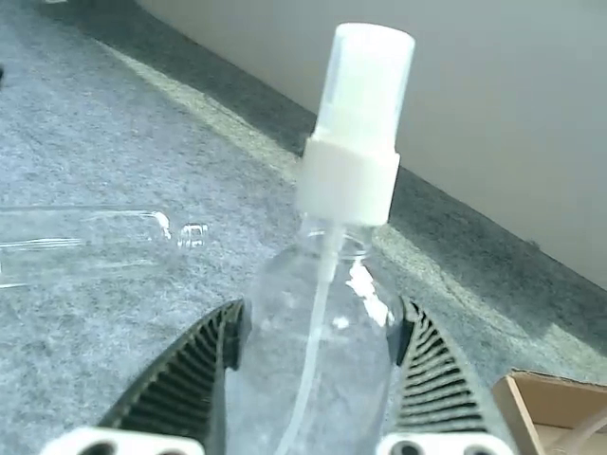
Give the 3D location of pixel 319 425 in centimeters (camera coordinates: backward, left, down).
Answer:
(-9.9, -0.1, 4.6)

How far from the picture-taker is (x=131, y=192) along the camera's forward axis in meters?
0.31

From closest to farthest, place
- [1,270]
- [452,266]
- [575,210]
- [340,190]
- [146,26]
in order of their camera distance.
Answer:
[340,190] < [1,270] < [452,266] < [575,210] < [146,26]

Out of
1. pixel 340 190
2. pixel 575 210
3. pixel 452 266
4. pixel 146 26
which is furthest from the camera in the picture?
pixel 146 26

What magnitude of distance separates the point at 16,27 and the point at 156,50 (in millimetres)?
143

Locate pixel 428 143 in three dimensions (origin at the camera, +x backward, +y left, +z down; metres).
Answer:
(-0.459, -0.122, -0.091)

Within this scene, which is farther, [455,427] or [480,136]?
[480,136]

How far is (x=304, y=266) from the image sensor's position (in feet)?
0.33

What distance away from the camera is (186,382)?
0.280 ft

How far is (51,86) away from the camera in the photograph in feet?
1.26

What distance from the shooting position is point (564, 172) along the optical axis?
15.63 inches

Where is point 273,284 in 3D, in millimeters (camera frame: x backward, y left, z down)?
(-103, 10, 14)

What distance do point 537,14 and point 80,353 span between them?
1.385ft

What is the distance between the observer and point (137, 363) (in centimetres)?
21.6

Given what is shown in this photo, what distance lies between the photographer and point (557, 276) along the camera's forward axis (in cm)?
40.3

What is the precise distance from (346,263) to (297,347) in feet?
0.07

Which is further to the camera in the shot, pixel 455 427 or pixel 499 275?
pixel 499 275

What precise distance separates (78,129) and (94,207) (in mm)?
99

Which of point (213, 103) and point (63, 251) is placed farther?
point (213, 103)

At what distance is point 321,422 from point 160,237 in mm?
217

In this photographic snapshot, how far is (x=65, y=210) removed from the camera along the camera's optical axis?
27.8 centimetres

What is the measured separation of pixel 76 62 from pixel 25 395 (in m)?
0.36

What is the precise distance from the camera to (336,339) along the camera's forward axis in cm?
9.6
